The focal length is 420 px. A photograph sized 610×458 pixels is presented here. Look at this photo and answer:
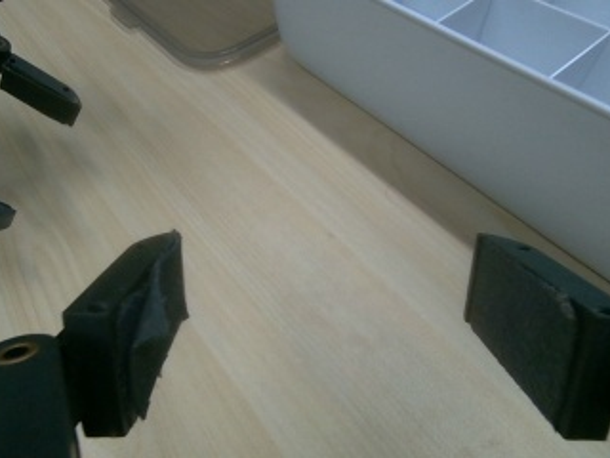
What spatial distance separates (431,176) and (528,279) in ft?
0.502

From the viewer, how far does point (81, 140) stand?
0.852ft

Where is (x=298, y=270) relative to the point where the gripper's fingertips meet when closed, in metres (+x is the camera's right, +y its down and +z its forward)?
(-0.007, 0.013, 0.089)

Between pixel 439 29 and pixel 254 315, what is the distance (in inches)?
5.68

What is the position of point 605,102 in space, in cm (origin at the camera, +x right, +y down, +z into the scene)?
(14.9, -6.3, 21.1)

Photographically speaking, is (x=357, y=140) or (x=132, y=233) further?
(x=357, y=140)

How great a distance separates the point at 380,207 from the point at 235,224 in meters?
0.076

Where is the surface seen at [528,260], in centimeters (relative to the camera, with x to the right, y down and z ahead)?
(4.5, 0.6, 8.5)

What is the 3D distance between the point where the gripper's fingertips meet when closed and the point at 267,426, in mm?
92

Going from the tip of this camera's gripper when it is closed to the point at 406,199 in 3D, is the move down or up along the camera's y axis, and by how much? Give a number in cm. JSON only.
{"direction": "up", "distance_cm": 2.2}

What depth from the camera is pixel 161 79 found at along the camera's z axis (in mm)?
288

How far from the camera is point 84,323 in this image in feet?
0.205

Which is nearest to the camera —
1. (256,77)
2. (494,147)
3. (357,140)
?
(494,147)

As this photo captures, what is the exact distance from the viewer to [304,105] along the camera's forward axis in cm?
26.3

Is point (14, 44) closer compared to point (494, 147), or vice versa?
point (494, 147)

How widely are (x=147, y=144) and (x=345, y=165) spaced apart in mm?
124

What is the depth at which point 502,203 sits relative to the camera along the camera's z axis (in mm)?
206

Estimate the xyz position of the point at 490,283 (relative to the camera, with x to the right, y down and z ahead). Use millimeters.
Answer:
(41, 12, 93)

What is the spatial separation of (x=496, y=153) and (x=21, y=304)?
0.237 m

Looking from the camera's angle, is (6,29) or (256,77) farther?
(6,29)

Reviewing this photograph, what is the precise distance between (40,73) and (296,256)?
0.557 ft

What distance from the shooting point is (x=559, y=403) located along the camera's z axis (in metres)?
0.073

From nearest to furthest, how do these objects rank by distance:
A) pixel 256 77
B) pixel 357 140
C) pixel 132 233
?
1. pixel 132 233
2. pixel 357 140
3. pixel 256 77

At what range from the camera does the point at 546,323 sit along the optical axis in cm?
7.7

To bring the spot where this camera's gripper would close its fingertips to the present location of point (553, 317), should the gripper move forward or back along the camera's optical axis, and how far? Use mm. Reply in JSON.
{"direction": "back", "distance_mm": 38}

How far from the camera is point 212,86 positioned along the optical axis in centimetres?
27.9

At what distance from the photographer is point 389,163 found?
0.766ft
